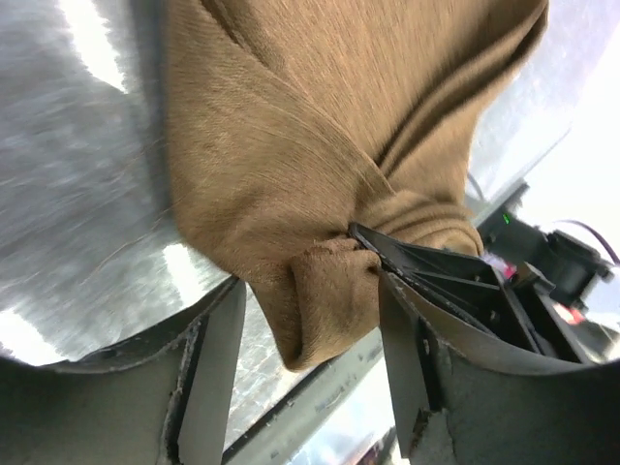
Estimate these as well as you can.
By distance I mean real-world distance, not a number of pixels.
range the point at (517, 81) to the point at (300, 22) = 27.2 cm
lens-to-point at (300, 22) distance = 13.4 cm
further back: the point at (431, 389) or the point at (324, 392) = The point at (324, 392)
the point at (517, 81) depth = 32.8 cm
the point at (483, 322)–the point at (324, 392) distance = 23.0 cm
